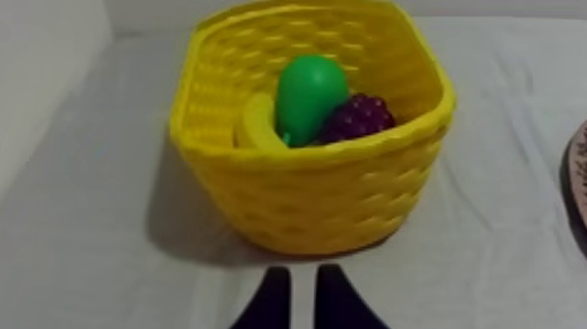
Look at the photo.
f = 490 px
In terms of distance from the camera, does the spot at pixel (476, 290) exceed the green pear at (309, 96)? Nope
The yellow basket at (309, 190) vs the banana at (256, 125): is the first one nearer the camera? Yep
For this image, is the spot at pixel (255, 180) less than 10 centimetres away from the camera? Nope
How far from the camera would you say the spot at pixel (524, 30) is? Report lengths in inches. Its depth is about 21.9 inches.
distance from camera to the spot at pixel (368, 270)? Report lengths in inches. About 12.9 inches from the camera.
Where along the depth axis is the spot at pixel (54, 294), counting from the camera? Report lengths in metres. That's 0.338 metres.
